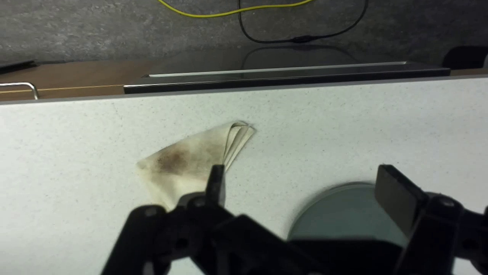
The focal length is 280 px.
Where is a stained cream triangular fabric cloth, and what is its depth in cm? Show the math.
Location: (190, 157)
Edges: (147, 188), (252, 135)
Span in the image = √((252 - 147)² + (188 - 135)²) = 118 px
Actual span ≈ 19.5 cm
Distance = focal length × actual span / span in the image = 280 × 19.5 / 118 = 46.3 cm
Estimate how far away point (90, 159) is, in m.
0.469
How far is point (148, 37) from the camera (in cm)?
124.2
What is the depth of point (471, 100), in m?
0.462
